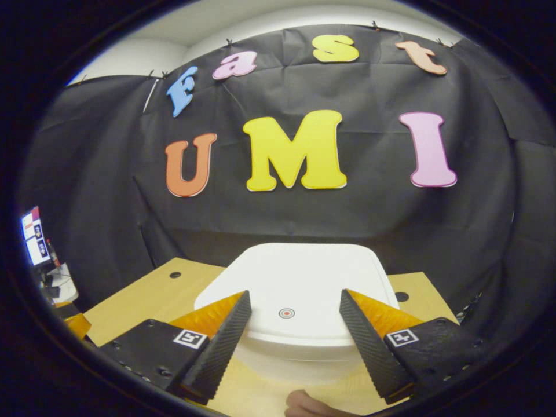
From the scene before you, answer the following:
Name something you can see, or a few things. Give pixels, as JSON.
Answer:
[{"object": "white plastic desktop bin", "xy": [300, 289]}]

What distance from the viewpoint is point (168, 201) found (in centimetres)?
78.5

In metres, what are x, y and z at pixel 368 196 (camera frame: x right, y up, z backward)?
(0.279, 0.046, -0.524)

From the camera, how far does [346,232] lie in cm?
56.7

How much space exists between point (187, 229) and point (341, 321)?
0.804 m

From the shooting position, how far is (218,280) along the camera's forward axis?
0.648 ft

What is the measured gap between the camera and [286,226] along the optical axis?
63.7 centimetres

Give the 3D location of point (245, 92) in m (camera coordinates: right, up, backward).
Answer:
(-0.149, 0.543, -0.610)

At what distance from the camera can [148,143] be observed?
76.9cm

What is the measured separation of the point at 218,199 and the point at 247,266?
52.9cm

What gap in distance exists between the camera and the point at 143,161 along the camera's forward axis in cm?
78.4

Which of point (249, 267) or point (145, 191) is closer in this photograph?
point (249, 267)

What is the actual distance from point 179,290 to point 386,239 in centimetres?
77.5

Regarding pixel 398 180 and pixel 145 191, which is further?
pixel 145 191

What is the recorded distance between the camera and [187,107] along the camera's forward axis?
70.8cm

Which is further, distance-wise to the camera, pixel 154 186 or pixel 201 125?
pixel 154 186

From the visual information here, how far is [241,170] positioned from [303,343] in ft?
2.122

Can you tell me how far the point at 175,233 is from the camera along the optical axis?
2.657ft
